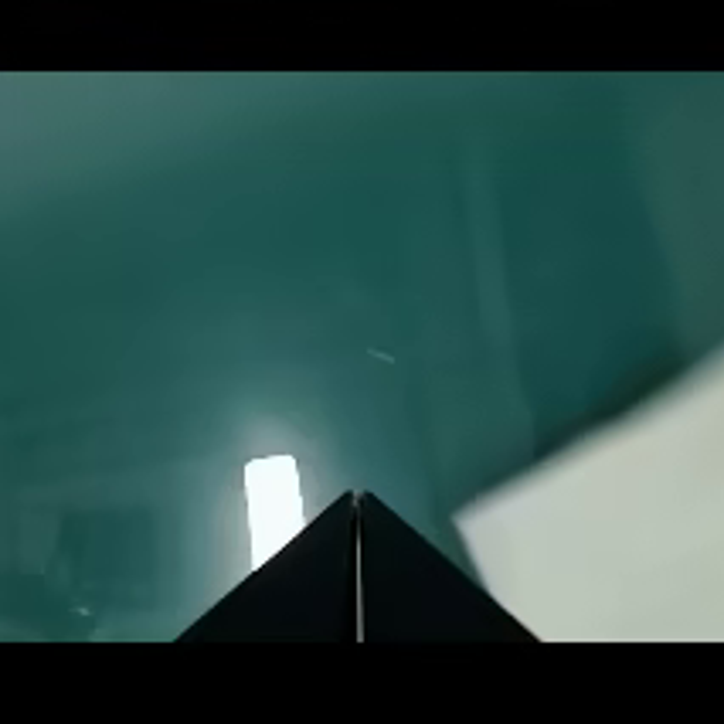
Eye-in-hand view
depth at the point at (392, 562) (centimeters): 13.3
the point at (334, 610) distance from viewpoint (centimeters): 11.1
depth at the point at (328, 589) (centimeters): 11.7
